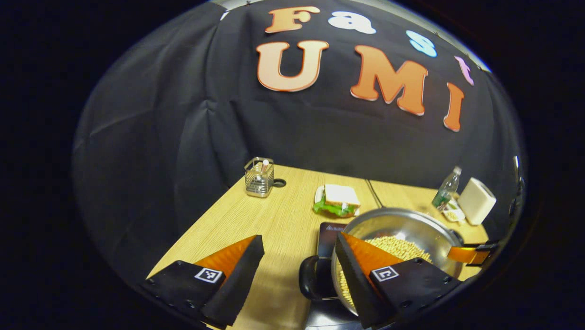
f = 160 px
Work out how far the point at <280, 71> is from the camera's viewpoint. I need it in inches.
20.9
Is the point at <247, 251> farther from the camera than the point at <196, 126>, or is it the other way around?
point at <196, 126>
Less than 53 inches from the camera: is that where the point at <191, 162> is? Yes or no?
Yes.
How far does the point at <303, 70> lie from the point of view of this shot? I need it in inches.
20.1
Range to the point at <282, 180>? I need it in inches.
22.8
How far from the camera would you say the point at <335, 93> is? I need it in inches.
20.7
